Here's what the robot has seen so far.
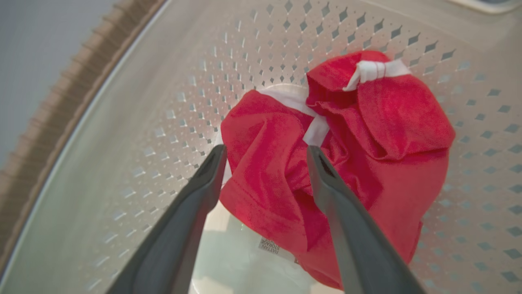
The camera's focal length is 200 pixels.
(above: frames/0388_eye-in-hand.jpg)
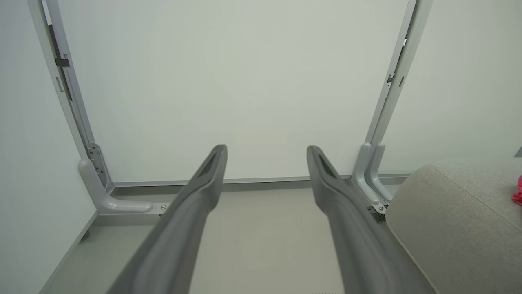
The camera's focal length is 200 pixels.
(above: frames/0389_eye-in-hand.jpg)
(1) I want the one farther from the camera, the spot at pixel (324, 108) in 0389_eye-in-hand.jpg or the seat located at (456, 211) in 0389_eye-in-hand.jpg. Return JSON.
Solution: {"result": "spot at pixel (324, 108) in 0389_eye-in-hand.jpg"}
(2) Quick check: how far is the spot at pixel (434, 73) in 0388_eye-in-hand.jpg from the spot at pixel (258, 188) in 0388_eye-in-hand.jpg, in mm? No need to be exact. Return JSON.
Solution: {"result_mm": 158}
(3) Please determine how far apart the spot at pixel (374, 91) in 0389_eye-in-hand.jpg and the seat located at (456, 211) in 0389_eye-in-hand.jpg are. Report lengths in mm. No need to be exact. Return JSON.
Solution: {"result_mm": 428}
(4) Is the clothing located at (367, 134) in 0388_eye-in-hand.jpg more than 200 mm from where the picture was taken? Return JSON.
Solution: {"result": false}
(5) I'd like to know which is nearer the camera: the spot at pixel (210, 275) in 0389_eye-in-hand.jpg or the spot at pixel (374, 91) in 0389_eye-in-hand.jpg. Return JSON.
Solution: {"result": "spot at pixel (210, 275) in 0389_eye-in-hand.jpg"}
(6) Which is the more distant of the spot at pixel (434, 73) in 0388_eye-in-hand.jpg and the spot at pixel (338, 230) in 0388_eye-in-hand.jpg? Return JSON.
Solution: {"result": "spot at pixel (434, 73) in 0388_eye-in-hand.jpg"}
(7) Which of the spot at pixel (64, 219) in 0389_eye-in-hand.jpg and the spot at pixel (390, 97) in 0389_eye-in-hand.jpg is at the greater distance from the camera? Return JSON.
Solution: {"result": "spot at pixel (390, 97) in 0389_eye-in-hand.jpg"}
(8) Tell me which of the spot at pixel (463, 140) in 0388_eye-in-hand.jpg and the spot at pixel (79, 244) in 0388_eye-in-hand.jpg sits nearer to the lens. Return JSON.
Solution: {"result": "spot at pixel (463, 140) in 0388_eye-in-hand.jpg"}
